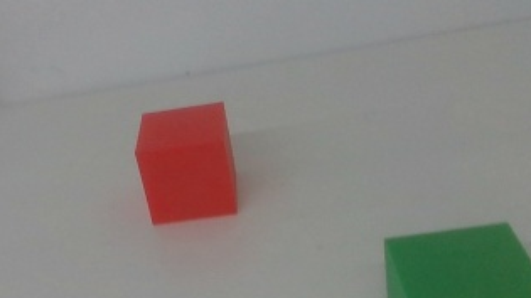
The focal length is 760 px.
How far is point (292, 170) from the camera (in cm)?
47.8
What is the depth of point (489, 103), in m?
0.509
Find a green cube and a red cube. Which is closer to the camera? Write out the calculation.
Green cube: at (459, 271), depth ≈ 29.0 cm
Red cube: at (182, 147), depth ≈ 41.1 cm
Compare the depths: 29.0 < 41.1
Answer: green cube
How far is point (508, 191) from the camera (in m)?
0.419
